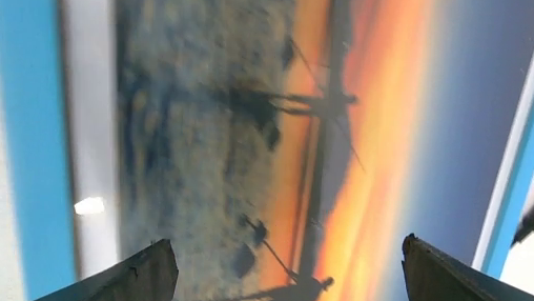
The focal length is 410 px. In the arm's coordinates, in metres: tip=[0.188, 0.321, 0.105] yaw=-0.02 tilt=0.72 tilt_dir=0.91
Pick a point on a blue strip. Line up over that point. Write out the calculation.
Blue strip: pixel (24, 26)
Going straight down, the gripper lands at: (214, 186)
Gap right in the picture ≈ -0.073 m
Gap up in the picture ≈ 0.078 m
Picture right, in the arm's axes = (cos(yaw), sin(yaw)) = (cos(-0.02), sin(-0.02)) = (1.000, -0.020)
Picture up, in the arm's axes = (-sin(yaw), cos(yaw)) = (0.020, 1.000)
Move = gap right · picture right + gap up · picture up = -0.073 · (1.000, -0.020) + 0.078 · (0.020, 1.000) = (-0.071, 0.079) m
New position = tip + move = (0.188, 0.321) + (-0.071, 0.079) = (0.117, 0.400) m
Length of the move = √((-0.071)² + 0.079²) = 0.106 m
Lined up already (within 0.02 m)? 0.106 ≥ 0.02, so no
